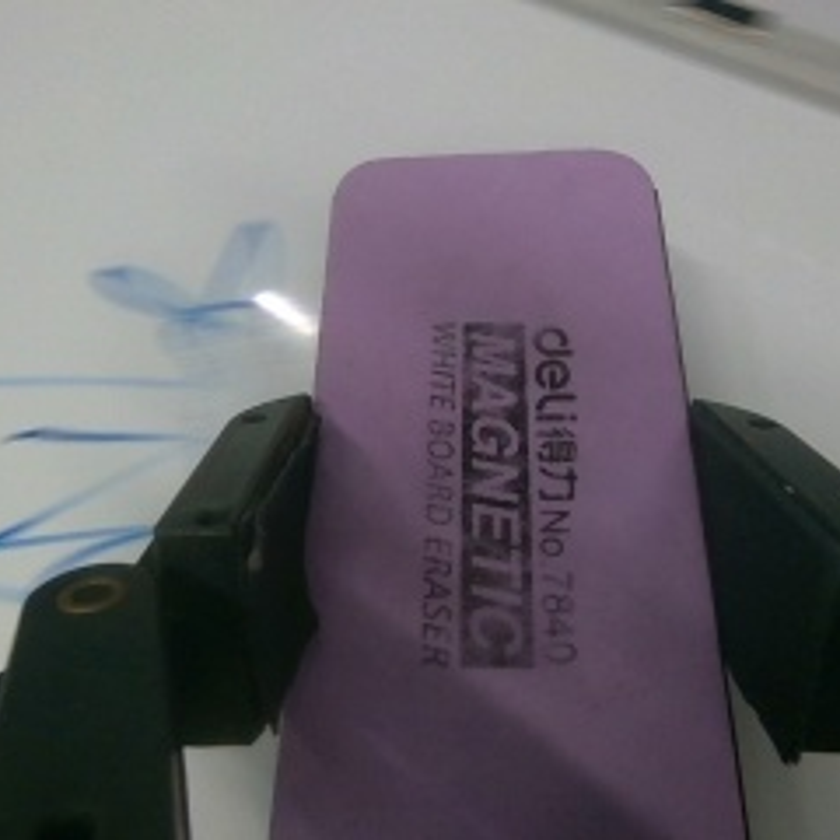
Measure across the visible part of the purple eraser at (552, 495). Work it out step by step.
Physical size: about 4.2 cm
Edge pixels: (316, 495), (694, 495)
Size in the image = 694 - 316 = 378 px
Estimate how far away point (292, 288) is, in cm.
14.6
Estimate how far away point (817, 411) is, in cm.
12.7
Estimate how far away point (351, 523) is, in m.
0.084
